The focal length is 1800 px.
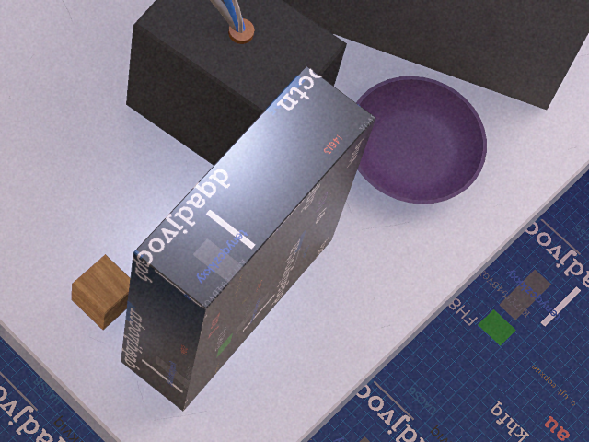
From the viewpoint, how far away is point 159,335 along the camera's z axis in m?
1.181

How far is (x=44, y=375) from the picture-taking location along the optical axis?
1.284 meters

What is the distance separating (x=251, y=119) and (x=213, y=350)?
0.166m

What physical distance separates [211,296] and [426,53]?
37.8 centimetres

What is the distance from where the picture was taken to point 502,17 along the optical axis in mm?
1316

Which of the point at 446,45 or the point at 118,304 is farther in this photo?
the point at 446,45

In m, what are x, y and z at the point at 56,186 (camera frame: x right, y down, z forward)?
(-0.175, -0.025, 1.328)

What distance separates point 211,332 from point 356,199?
0.779ft

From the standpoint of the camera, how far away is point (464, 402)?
2.273 metres

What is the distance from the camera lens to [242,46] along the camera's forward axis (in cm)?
125.6

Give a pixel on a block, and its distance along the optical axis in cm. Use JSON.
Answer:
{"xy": [102, 292], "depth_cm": 126.4}

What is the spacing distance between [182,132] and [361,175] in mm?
140

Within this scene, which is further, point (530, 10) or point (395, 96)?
point (395, 96)

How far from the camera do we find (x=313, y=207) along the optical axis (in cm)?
117.8

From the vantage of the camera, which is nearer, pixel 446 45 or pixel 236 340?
pixel 236 340

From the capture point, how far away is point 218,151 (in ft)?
4.348

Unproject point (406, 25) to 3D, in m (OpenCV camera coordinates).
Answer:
(0.085, -0.148, 1.367)

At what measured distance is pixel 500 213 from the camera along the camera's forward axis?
1365mm

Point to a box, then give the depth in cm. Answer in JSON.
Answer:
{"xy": [242, 237], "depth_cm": 111.2}
